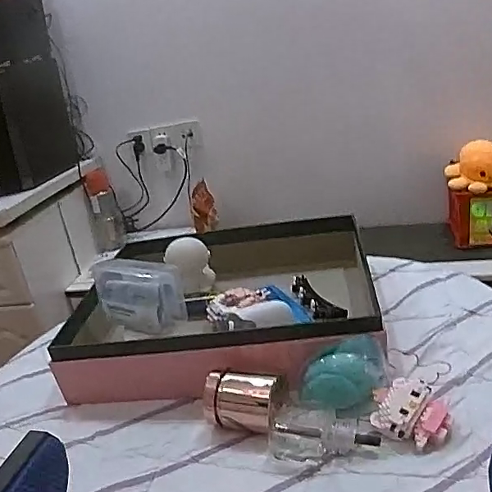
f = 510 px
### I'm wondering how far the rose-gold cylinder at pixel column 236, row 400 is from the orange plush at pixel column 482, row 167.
The distance is about 1.097 m.

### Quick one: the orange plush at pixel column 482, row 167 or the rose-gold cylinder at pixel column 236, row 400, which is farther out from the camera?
The orange plush, I'd say.

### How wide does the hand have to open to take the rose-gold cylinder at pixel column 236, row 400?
Something like 0.055 m.

